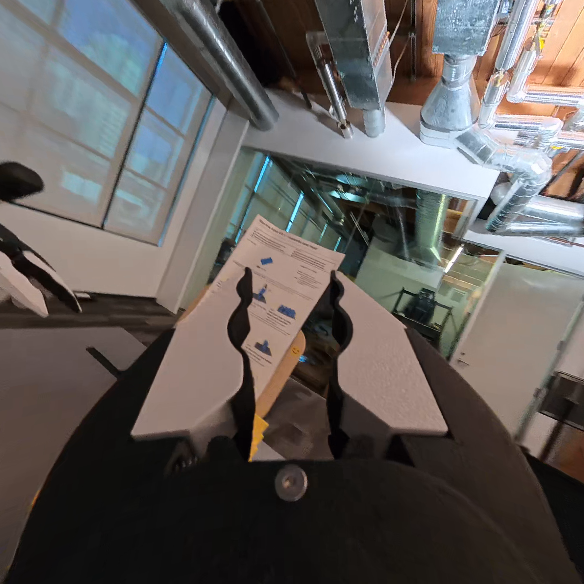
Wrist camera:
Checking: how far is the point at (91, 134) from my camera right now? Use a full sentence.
The camera's distance to the point at (91, 134) comes out to 2.61 m.

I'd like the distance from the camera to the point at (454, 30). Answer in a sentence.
From the lens, the point at (454, 30) is about 1.60 m away.

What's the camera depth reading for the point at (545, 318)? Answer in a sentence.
By my estimate, the point at (545, 318) is 3.24 m from the camera.

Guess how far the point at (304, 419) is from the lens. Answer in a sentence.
In this image, the depth of the point at (304, 419) is roughly 2.36 m.

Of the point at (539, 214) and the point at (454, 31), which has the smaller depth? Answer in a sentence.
Between the point at (454, 31) and the point at (539, 214), the nearer to the camera turns out to be the point at (454, 31).

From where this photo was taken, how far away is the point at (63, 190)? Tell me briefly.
The depth of the point at (63, 190) is 2.59 m.

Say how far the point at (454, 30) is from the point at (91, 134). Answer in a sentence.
The 3D distance between the point at (454, 30) and the point at (91, 134) comes to 3.03 m.

